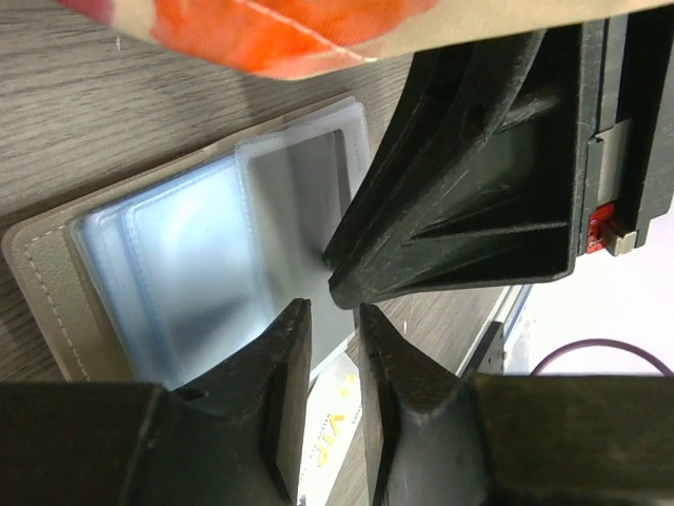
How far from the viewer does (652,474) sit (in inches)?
1.15

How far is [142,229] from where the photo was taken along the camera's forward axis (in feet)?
0.402

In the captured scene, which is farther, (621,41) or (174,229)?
(174,229)

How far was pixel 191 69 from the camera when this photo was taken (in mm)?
134

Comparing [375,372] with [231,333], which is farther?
[231,333]

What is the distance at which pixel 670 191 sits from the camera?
124 mm

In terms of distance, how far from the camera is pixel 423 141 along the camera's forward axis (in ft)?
0.471

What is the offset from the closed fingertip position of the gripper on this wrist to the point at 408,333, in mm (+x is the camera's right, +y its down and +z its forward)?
(46, 32, 136)

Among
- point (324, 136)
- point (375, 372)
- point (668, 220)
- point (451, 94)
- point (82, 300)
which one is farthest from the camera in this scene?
point (668, 220)

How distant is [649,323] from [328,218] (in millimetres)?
578

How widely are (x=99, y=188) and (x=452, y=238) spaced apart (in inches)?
4.07

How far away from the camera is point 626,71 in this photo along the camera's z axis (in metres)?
0.109

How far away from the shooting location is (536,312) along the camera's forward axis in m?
0.635

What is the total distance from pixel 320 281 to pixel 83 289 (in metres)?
0.099

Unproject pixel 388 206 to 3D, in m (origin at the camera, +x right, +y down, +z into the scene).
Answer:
(0.016, -0.014, 0.141)

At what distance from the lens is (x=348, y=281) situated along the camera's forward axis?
0.503 feet

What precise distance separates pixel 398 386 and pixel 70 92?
0.099 metres

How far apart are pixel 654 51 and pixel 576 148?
0.082 feet

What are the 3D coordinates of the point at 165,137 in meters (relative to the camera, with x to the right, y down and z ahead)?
(-0.048, -0.033, 0.129)

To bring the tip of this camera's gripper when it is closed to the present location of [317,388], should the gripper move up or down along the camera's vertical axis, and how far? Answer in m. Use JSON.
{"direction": "down", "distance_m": 0.043}

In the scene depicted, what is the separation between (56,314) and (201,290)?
0.042m

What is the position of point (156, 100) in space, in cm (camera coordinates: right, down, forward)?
(-5.0, -4.2, 12.5)

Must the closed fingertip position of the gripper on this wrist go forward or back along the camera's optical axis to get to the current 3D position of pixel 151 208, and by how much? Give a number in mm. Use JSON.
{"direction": "back", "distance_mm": 26}

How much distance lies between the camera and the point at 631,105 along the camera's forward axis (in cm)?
11.2

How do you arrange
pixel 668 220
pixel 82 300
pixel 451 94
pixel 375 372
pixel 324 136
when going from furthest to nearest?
pixel 668 220
pixel 324 136
pixel 451 94
pixel 82 300
pixel 375 372

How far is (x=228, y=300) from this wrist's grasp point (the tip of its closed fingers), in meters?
0.035

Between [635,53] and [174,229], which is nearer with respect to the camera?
[635,53]
